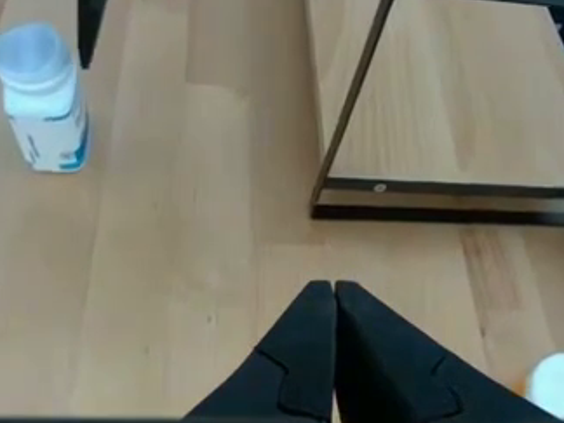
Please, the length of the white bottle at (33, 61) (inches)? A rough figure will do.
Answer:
It measures roughly 4 inches.
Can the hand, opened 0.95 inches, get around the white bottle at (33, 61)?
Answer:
Nope
